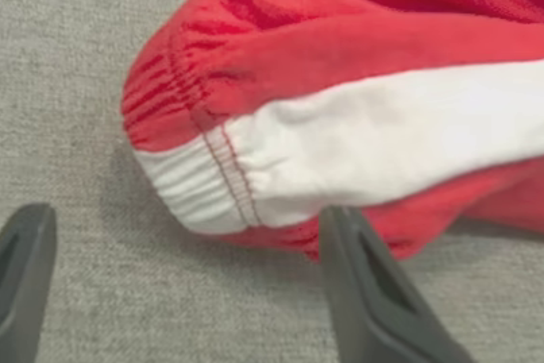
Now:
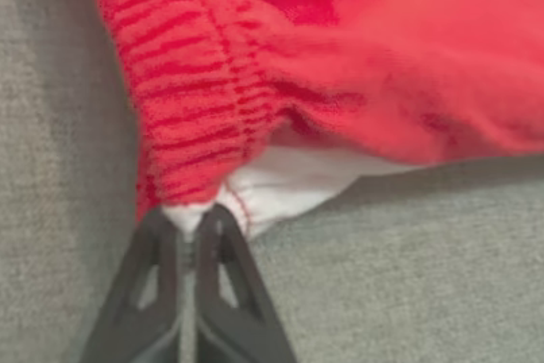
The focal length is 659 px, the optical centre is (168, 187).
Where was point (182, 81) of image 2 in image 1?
moved
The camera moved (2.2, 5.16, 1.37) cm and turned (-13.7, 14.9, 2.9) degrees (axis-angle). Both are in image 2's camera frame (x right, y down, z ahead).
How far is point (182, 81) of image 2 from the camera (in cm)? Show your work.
In image 1: it moved, so can't triangulate
Depth ≈ 10.9 cm
